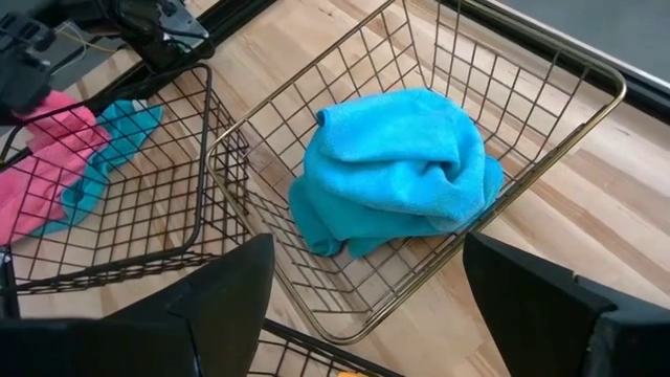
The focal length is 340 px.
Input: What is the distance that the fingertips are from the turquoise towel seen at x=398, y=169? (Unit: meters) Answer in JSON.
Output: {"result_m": 0.195}
